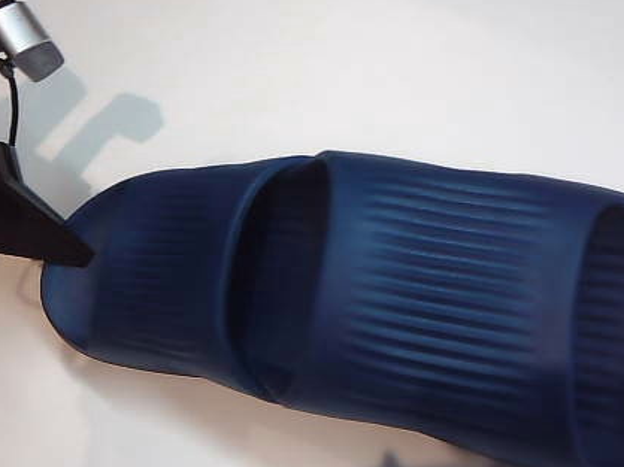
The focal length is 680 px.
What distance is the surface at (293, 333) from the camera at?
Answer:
About 11.3 inches.
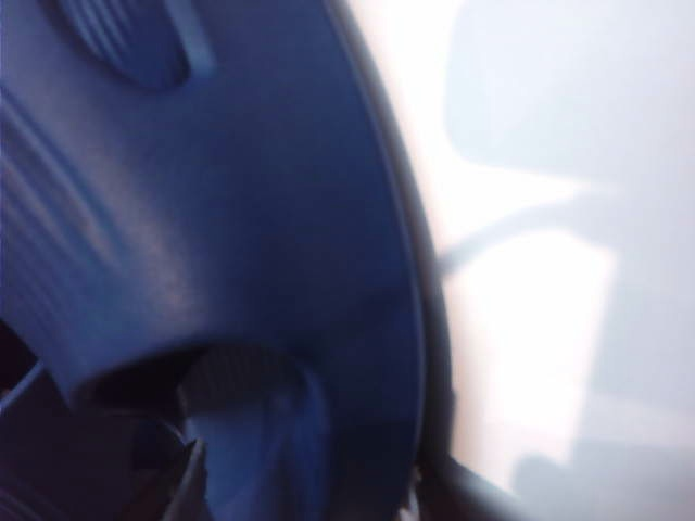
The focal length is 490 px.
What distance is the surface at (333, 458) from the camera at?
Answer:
About 4.2 inches.
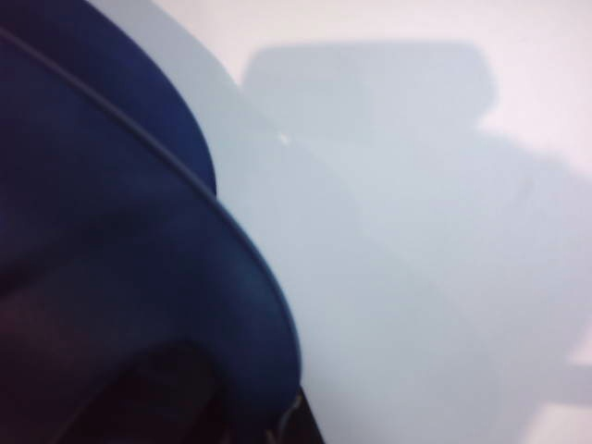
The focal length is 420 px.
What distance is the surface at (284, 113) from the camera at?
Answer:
About 6.4 inches.
